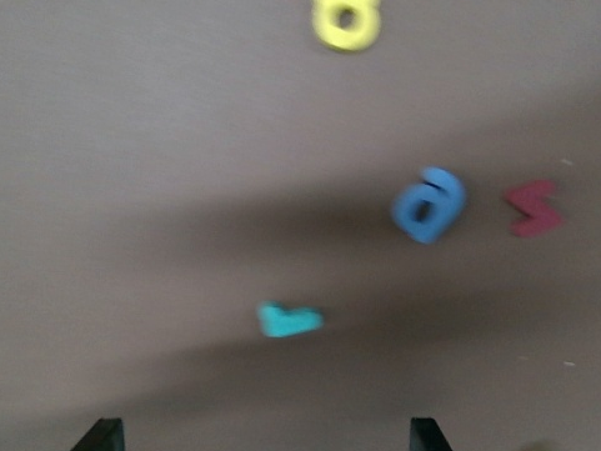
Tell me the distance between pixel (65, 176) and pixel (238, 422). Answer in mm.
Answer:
147 mm.
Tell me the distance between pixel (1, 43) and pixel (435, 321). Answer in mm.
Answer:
238 mm.
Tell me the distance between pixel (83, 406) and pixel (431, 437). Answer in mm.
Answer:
182 mm.
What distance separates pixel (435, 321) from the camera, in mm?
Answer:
248 mm.
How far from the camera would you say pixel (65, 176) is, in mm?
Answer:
219 mm.
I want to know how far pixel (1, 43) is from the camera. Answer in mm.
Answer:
207 mm.
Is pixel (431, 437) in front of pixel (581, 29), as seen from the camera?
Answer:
Yes.
